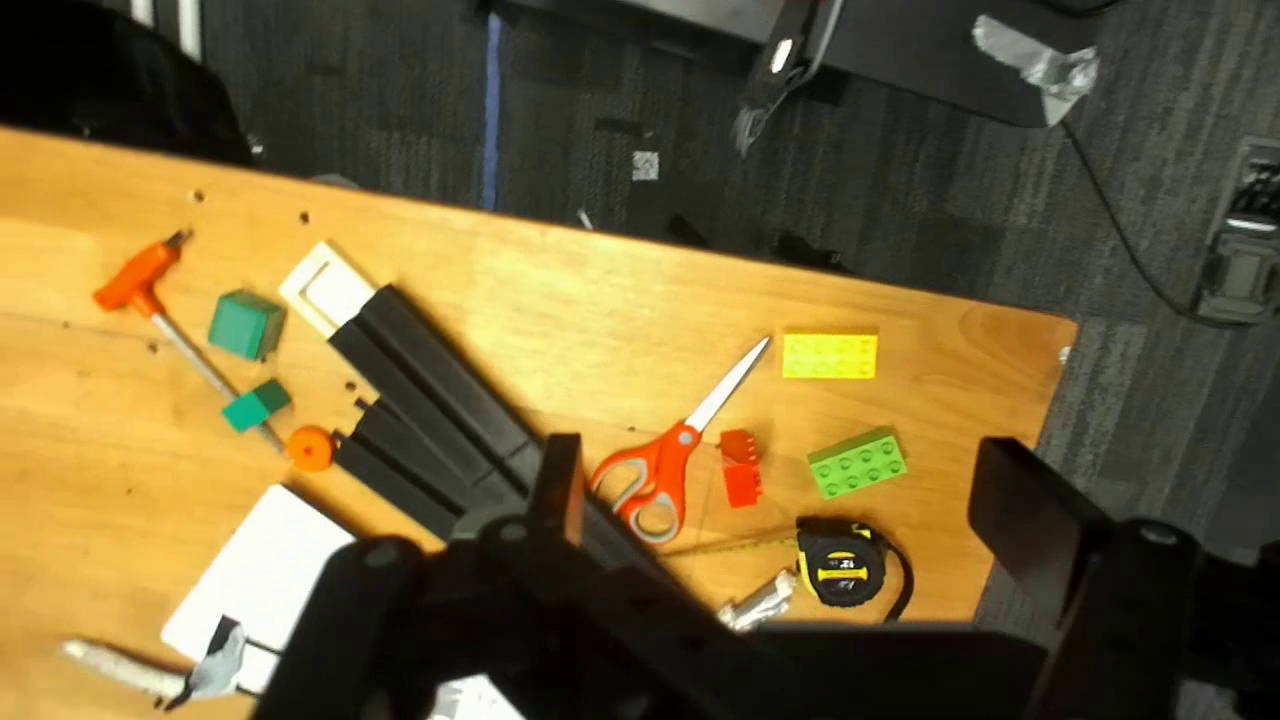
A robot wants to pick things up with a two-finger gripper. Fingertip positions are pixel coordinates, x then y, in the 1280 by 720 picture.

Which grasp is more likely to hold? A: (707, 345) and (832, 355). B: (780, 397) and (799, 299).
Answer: B

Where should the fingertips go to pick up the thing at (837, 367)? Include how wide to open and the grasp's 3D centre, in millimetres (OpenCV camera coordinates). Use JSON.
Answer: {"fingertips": [[824, 384], [828, 317]], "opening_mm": 50, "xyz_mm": [132, -9, 527]}

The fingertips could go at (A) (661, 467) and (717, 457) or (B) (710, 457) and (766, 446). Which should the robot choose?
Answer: B

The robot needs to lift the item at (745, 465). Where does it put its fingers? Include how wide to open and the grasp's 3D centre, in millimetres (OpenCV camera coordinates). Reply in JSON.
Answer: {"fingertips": [[710, 463], [770, 456]], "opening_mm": 45, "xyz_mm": [73, 73, 553]}

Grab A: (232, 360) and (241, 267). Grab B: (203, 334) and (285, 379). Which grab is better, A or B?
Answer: A

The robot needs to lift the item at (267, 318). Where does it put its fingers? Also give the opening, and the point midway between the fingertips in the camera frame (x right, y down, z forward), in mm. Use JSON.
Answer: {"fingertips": [[242, 368], [268, 271]], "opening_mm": 83, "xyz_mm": [-294, -33, 556]}

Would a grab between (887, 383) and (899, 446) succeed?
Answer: No

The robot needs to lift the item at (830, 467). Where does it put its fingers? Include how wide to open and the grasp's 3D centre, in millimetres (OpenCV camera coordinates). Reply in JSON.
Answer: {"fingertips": [[842, 429], [866, 489]], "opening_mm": 53, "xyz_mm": [158, 73, 550]}

